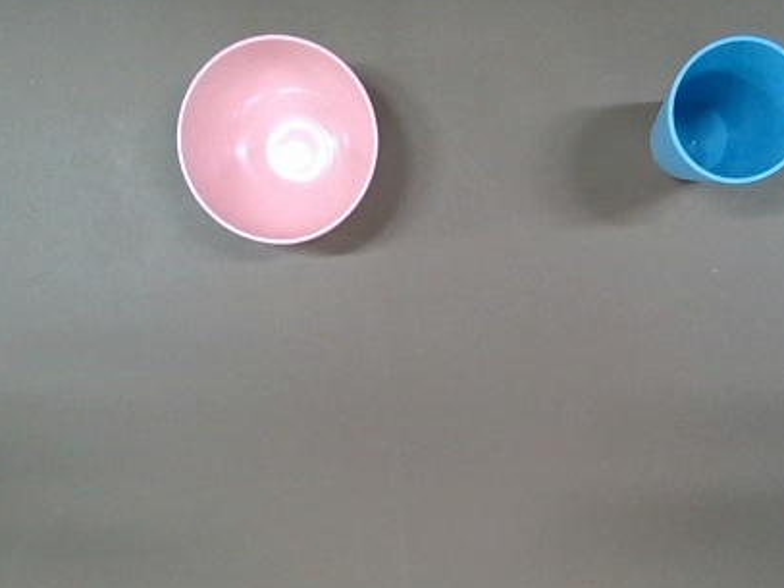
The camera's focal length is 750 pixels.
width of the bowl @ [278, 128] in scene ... 13.7 centimetres
